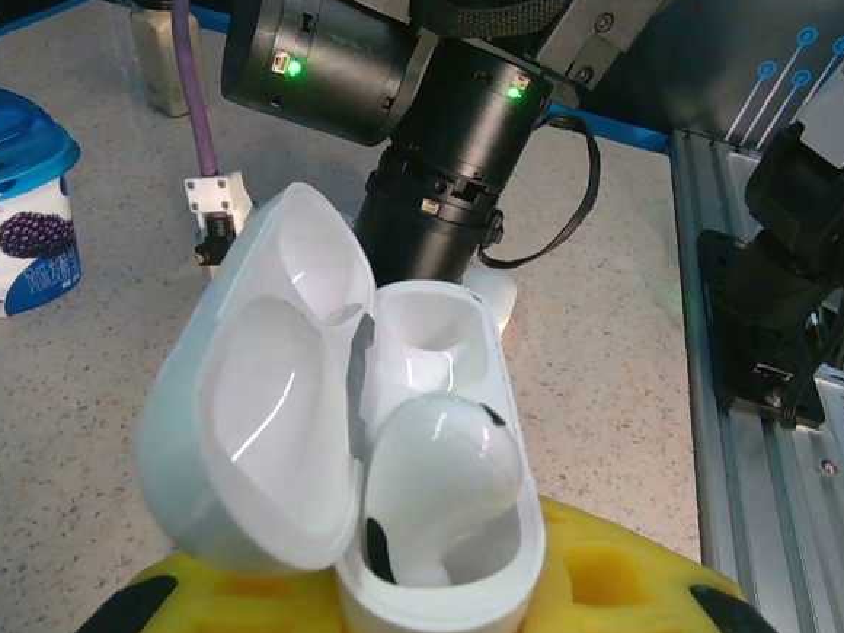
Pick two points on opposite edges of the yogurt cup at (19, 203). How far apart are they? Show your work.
Physical span ≈ 12.4 cm
Edge pixels: (19, 95), (19, 312)
Span in pixels = 312 − 95 = 217 px
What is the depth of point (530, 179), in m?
0.54
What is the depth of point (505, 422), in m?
0.06
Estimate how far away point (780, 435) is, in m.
0.37
